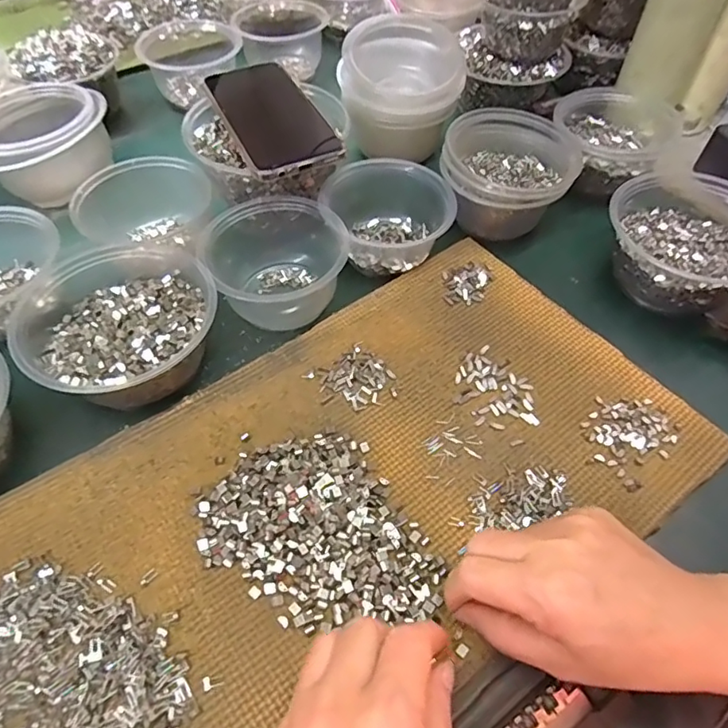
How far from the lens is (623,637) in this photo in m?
0.242

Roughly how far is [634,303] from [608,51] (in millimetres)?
316

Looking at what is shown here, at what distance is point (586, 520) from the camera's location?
275 millimetres

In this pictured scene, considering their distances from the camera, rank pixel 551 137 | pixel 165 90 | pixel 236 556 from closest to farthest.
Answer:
pixel 236 556 < pixel 551 137 < pixel 165 90

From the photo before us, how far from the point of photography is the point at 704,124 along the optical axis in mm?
592

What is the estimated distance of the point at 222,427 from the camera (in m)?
0.383

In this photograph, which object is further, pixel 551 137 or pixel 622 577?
pixel 551 137

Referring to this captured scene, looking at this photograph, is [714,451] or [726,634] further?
[714,451]

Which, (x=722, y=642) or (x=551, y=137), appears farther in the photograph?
(x=551, y=137)

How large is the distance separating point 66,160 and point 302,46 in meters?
0.334

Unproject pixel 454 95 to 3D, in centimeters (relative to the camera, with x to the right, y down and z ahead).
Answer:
(8.8, -26.1, 52.5)

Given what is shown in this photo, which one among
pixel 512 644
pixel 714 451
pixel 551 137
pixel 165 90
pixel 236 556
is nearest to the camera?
pixel 512 644

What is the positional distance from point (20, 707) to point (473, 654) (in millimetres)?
236

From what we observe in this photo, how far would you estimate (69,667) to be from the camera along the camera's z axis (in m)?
0.285

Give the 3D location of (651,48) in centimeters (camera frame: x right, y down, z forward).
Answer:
(27.9, -30.6, 52.4)

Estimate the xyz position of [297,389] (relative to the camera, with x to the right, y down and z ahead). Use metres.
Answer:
(-0.049, 0.019, 0.400)

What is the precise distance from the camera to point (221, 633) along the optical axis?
30.0cm

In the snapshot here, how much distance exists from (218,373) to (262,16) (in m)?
0.519

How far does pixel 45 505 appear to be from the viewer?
0.343 metres

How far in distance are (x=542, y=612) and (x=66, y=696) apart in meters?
0.244

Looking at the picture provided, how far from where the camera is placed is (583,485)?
1.157ft

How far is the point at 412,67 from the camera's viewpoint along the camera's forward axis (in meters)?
0.550

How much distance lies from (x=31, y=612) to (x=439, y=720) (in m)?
0.229
